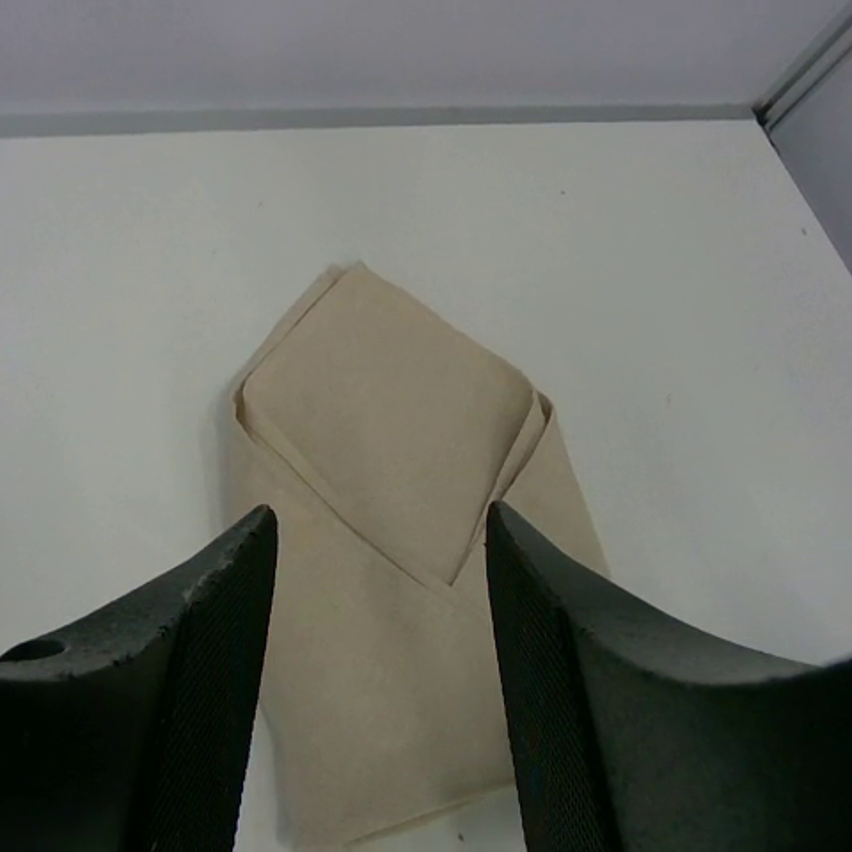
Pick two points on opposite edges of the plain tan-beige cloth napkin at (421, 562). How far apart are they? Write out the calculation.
Actual size: about 33.6 cm
Endpoints: (381, 281), (457, 804)
Size in the image = sqrt((457 - 381)^2 + (804 - 281)^2) = 528 px
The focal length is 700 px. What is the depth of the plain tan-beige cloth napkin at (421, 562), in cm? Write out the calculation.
Distance = focal length * actual size / size in the image = 700 * 33.6 / 528 = 44.5 cm
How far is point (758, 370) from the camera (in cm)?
58.0
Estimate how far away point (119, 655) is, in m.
0.07
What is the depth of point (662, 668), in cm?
6.5
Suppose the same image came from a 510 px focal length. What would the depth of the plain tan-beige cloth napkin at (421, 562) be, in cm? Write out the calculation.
Distance = focal length * actual size / size in the image = 510 * 33.6 / 528 = 32.5 cm
